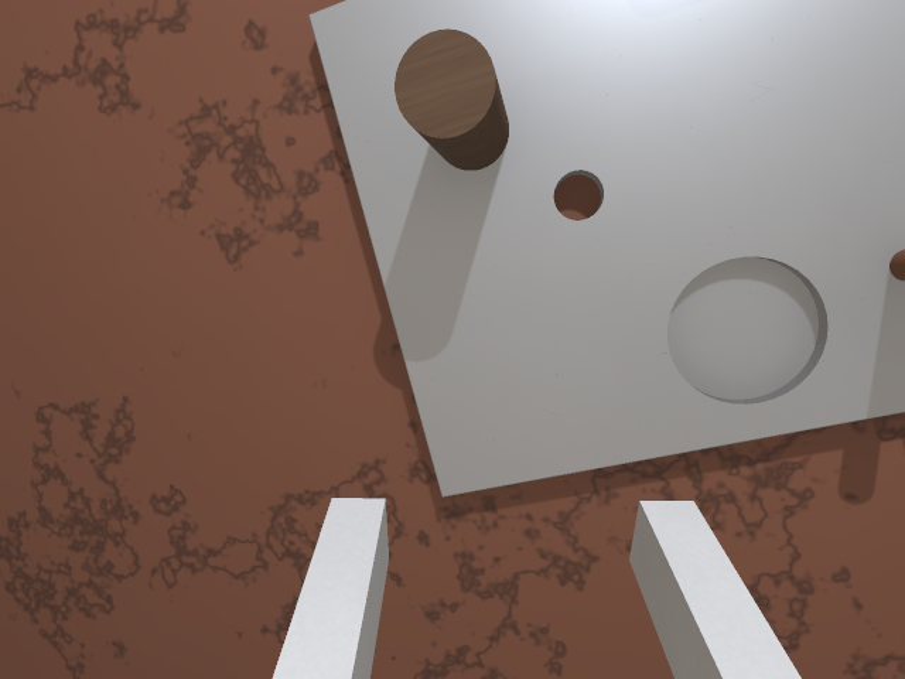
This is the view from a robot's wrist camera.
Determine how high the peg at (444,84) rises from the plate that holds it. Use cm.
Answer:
5.1
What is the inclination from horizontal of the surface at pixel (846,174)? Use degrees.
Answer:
0
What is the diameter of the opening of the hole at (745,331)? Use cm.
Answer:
4.9
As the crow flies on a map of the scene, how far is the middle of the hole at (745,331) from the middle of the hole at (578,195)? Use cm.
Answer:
7.1
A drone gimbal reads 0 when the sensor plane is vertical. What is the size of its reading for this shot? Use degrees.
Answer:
77
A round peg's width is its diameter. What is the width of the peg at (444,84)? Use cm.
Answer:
2.6
